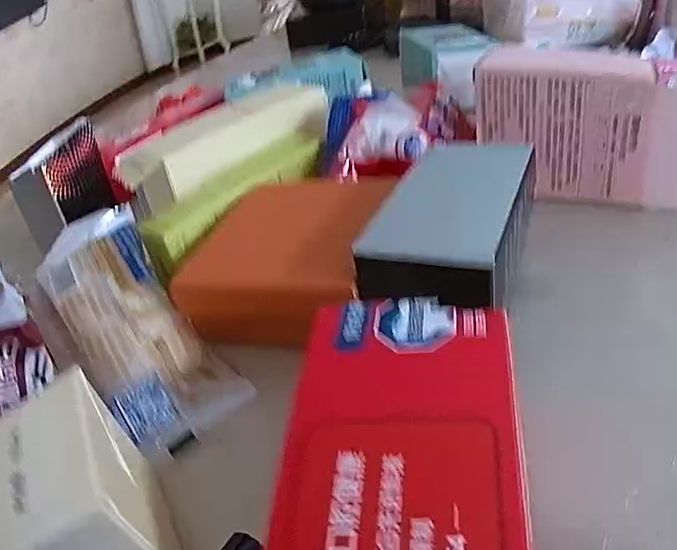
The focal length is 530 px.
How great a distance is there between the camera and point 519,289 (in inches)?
6.98

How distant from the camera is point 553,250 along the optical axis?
19.2cm

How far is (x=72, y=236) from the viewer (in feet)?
0.79

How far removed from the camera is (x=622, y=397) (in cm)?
13.1

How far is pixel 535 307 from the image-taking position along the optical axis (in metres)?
0.17

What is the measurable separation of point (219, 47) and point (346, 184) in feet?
12.07

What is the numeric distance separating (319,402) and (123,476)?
0.169 feet

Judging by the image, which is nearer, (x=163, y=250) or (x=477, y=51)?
(x=163, y=250)

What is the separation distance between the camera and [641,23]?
405 mm

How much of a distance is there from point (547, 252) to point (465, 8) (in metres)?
0.45

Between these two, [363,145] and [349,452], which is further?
[363,145]

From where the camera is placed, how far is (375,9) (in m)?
0.59

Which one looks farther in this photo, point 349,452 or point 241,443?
point 241,443

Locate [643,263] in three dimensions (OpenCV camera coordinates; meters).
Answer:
(0.113, -0.008, 0.177)

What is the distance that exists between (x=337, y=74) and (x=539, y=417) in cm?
24.7

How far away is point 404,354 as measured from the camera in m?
0.11

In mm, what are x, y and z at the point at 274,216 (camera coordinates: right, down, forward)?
(-24, -22, 197)

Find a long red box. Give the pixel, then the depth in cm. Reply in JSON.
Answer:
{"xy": [400, 540], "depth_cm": 7.9}
